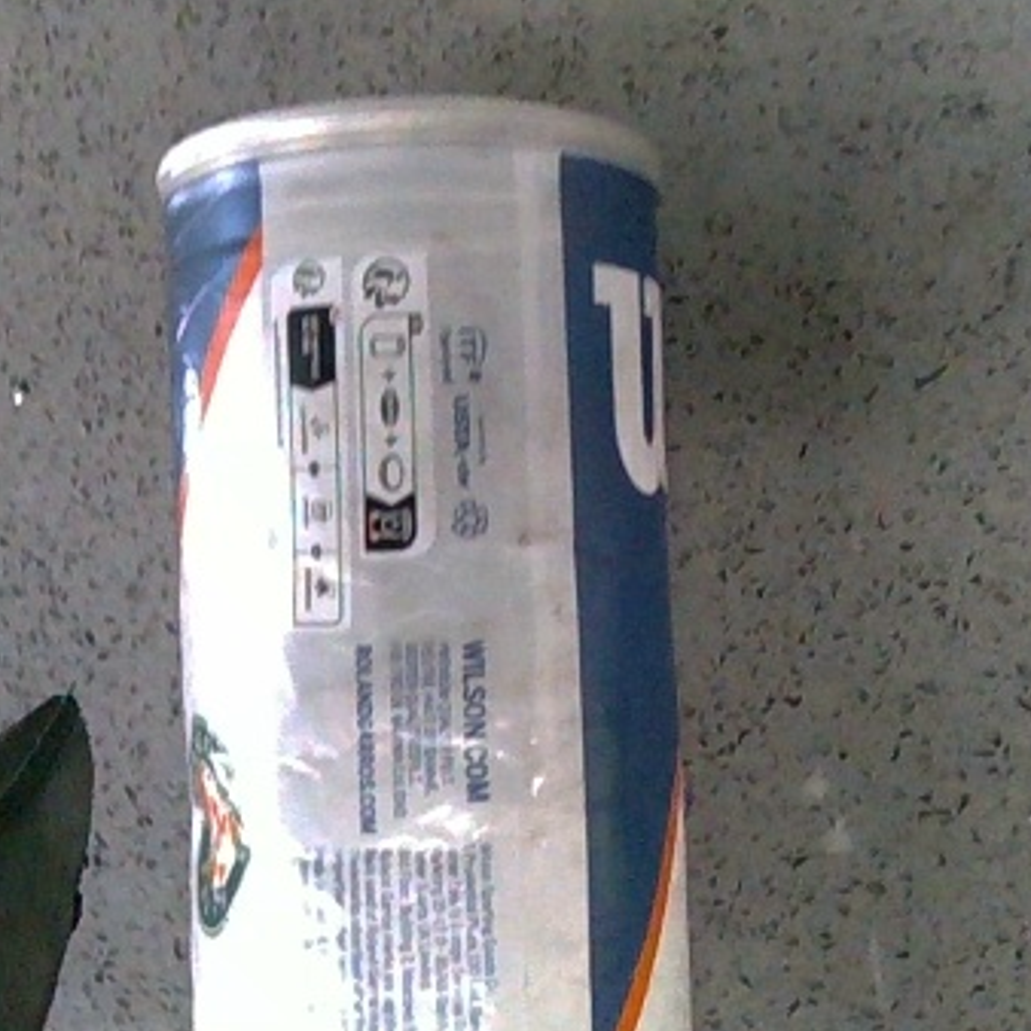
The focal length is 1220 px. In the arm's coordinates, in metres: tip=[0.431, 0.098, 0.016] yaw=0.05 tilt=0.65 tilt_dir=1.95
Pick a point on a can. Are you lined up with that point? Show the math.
Can: pixel (428, 678)
Spot straight below the gripper: (642, 678)
Error right in the picture ≈ -0.025 m
Error up in the picture ≈ 0.000 m
Picture right, in the arm's axes = (cos(yaw), sin(yaw)) = (cos(0.05), sin(0.05)) = (0.999, 0.050)
Picture up, in the arm's axes = (-sin(yaw), cos(yaw)) = (-0.050, 0.999)
Move = error right × picture right + error up × picture up = -0.025 × (0.999, 0.050) + 0.000 × (-0.050, 0.999) = (-0.025, -0.001) m
Goal = tip + move = (0.431, 0.098) + (-0.025, -0.001) = (0.406, 0.097) m
Distance to move = √((-0.025)² + (-0.001)²) = 0.025 m
Lined up (within 0.02 m)? 0.025 ≥ 0.02, so no
